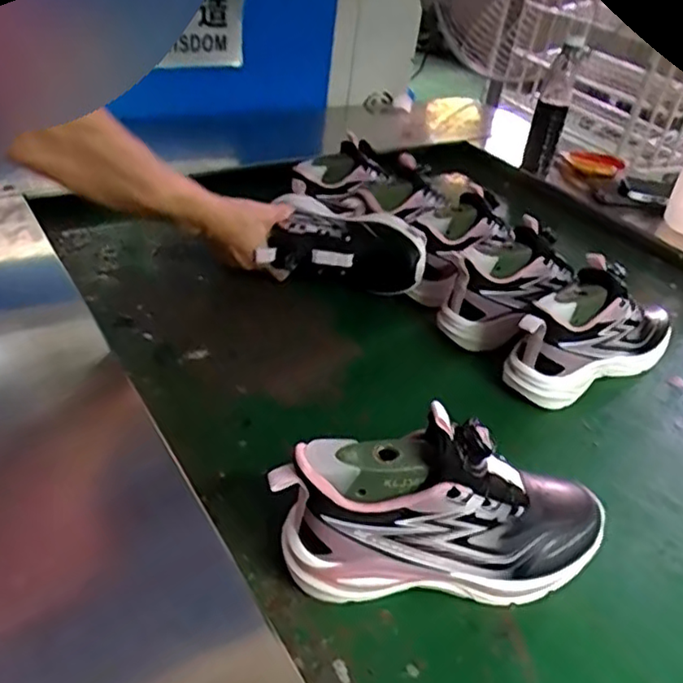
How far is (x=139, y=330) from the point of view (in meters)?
0.689

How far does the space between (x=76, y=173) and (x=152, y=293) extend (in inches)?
6.55

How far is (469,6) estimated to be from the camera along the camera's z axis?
1.275 m

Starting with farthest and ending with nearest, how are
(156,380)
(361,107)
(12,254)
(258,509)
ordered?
(361,107) → (12,254) → (156,380) → (258,509)

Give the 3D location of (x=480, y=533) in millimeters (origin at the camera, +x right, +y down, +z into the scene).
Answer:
(97, 134, 450)

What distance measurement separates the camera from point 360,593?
1.512ft

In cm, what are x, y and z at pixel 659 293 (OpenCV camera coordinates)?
(41.9, -6.3, 85.1)

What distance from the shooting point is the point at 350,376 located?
2.203 feet

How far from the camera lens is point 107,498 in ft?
2.699

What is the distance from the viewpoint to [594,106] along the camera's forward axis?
7.986 ft

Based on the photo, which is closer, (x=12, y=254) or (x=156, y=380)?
(x=156, y=380)

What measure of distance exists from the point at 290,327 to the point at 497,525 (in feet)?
1.116

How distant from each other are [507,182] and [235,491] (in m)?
0.765

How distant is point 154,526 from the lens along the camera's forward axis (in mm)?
900

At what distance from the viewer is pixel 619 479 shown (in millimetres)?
590

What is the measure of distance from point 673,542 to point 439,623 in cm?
22.8

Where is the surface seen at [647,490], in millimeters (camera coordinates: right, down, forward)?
(276, 135, 583)

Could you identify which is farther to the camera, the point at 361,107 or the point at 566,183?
the point at 361,107

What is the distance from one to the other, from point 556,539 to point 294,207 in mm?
494

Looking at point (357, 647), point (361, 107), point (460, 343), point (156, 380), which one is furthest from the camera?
point (361, 107)

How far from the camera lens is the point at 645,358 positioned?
2.335 ft

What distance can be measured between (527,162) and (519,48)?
1691 millimetres

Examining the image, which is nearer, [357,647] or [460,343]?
[357,647]
